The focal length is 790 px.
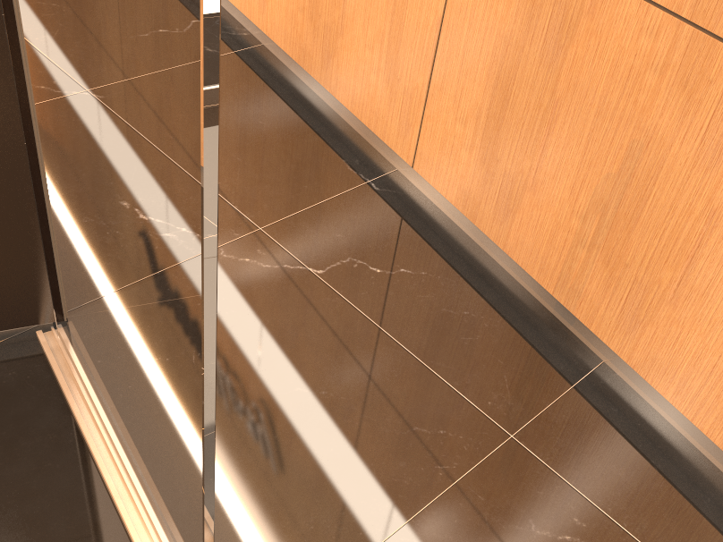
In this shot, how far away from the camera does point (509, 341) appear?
86.9 inches

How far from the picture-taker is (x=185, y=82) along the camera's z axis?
2.56ft

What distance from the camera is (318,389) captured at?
1.99 m

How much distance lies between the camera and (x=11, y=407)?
5.99ft

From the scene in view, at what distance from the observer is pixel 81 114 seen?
1.16m

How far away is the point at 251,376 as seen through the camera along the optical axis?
6.52 feet

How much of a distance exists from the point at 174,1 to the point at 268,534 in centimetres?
123

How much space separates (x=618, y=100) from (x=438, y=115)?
69 centimetres

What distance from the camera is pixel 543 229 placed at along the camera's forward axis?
2174mm

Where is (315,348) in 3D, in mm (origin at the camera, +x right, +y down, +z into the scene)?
(-121, 204, 2092)

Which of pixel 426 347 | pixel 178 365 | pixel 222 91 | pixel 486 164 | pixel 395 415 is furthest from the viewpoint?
pixel 222 91

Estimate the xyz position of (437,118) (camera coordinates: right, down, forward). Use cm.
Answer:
(23, -47, 244)

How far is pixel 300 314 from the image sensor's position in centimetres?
218

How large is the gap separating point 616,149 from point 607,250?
263 mm

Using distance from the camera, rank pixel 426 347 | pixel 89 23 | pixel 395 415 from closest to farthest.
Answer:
pixel 89 23
pixel 395 415
pixel 426 347

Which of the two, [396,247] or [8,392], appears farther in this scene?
[396,247]

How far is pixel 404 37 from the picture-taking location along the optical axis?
247cm

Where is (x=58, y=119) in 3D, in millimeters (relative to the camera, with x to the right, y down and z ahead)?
(-495, -248, 1303)

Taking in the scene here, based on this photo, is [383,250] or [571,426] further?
[383,250]

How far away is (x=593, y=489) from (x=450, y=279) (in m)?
0.77

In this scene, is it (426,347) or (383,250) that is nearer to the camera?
(426,347)

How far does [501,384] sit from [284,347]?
0.58 m

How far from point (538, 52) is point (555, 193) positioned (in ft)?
1.20
